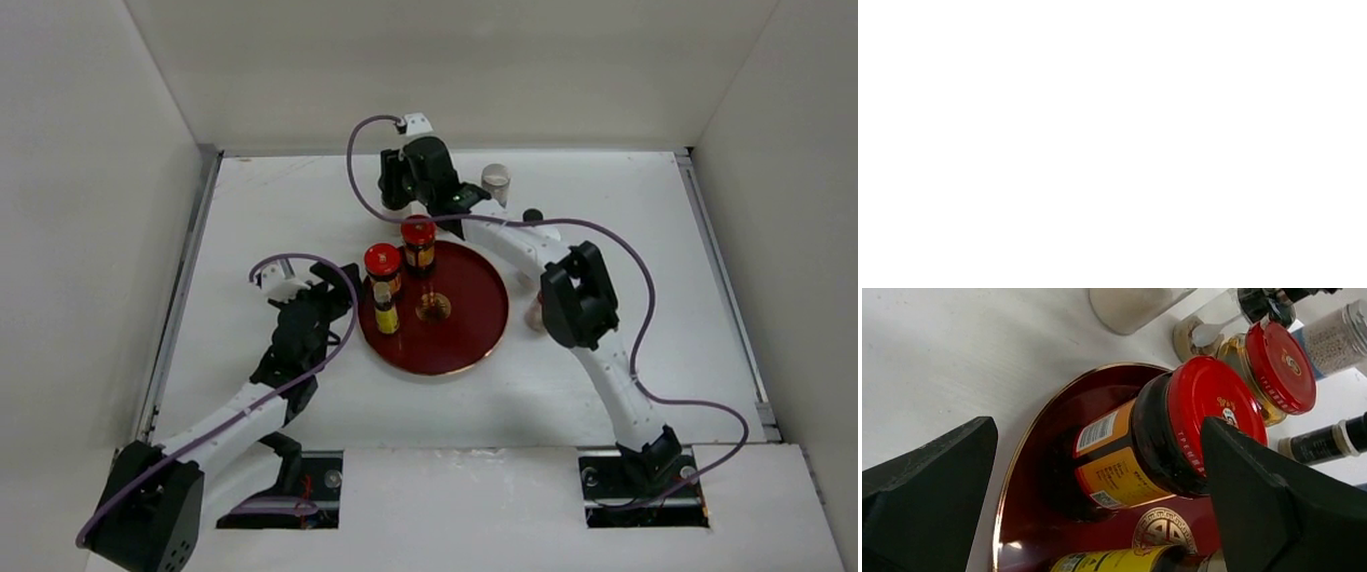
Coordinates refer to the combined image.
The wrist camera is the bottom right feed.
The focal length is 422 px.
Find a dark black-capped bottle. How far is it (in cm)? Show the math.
Position in the image: (1334, 439)
Endpoints: (1329, 426), (1336, 459)
Size in pixels = √((1336 − 1329)² + (459 − 426)²) = 34 px
Real size ≈ 3.6 cm
Distance from the camera = focal length × real size / size in pixels = 422 × 3.6 / 34 = 44.7 cm
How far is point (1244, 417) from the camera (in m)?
0.214
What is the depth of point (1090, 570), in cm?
21.9
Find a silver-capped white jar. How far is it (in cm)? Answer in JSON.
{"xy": [1345, 340], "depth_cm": 39.9}
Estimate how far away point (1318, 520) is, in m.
0.064
